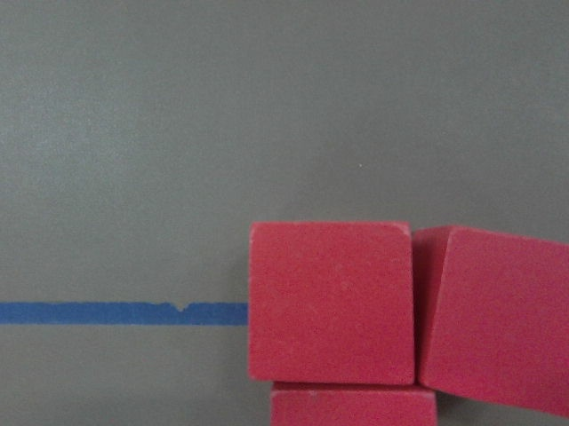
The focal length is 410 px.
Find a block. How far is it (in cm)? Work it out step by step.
Location: (492, 288)
Opposite edges: (490, 232), (490, 401)
Span in the image = 401 − 232 = 169 px
Physical span ≈ 5.1 cm
Depth = focal length × physical span ÷ span in the image = 410 × 5.1 ÷ 169 = 12.4 cm
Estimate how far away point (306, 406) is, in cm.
12.7
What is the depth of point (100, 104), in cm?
19.2
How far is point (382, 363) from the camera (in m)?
0.127
